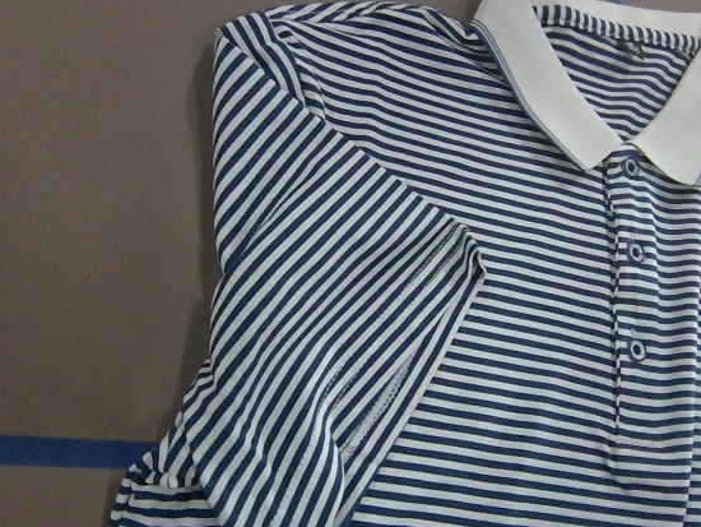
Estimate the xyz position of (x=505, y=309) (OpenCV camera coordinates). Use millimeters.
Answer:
(73, 22, 276)

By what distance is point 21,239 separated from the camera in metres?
0.23

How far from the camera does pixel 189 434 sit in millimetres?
221

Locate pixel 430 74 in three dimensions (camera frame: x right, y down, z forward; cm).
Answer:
(4.1, -9.6, 30.4)

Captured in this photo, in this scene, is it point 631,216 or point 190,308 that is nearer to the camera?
point 190,308

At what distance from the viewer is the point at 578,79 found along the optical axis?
339 millimetres

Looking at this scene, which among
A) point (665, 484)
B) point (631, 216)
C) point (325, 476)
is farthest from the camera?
point (631, 216)

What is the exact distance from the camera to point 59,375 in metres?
0.22

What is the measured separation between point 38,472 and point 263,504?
8.0cm

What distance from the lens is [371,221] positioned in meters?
0.26

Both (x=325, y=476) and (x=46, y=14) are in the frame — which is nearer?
(x=325, y=476)

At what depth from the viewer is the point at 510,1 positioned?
1.043 ft

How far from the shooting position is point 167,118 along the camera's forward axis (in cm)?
26.1

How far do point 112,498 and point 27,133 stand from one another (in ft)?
0.48

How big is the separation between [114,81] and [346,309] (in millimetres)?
139

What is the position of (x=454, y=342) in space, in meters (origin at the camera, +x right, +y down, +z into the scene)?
(0.046, 0.035, 0.262)

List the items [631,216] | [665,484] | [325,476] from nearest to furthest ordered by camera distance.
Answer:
[325,476]
[665,484]
[631,216]

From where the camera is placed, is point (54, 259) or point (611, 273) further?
point (611, 273)

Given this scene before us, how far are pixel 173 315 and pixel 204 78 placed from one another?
10.9 centimetres

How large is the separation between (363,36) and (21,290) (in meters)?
0.19

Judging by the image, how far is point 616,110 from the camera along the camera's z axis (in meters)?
0.34

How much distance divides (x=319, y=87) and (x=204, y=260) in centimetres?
9.6

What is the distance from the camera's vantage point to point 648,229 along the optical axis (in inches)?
12.21
